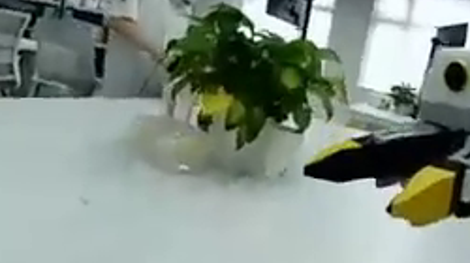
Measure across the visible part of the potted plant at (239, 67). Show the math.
True size: about 31.3 cm
Edge pixels: (194, 22), (303, 131)
Size in pixels = sqrt((303 - 194)^2 + (131 - 22)^2) = 154 px
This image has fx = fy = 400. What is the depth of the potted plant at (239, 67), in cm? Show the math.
Distance from the camera = focal length * true size / size in pixels = 400 * 31.3 / 154 = 81.3 cm
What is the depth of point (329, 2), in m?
5.327
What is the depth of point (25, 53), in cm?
302.0
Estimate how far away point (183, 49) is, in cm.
81.4
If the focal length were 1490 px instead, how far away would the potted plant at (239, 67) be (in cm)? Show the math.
Distance from the camera = focal length * true size / size in pixels = 1490 * 31.3 / 154 = 302.8 cm
